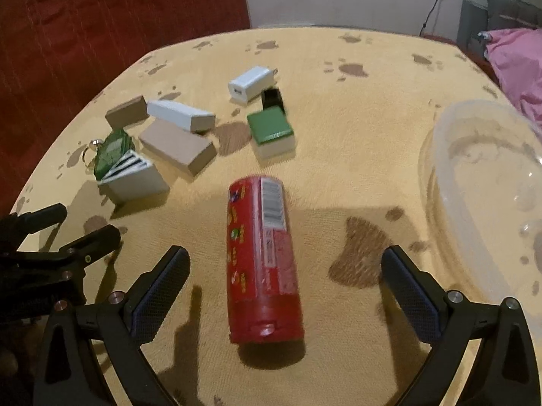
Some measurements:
Operator: Not the length, the width: how wide is the red tube at pixel (263, 254)?
Robot: 3.3 centimeters
Operator: the table at pixel (324, 72) or the red tube at pixel (263, 254) nearer to camera
Robot: the red tube
Operator: The table at pixel (324, 72) from the red tube at pixel (263, 254), distance?
Robot: 24.0 centimeters
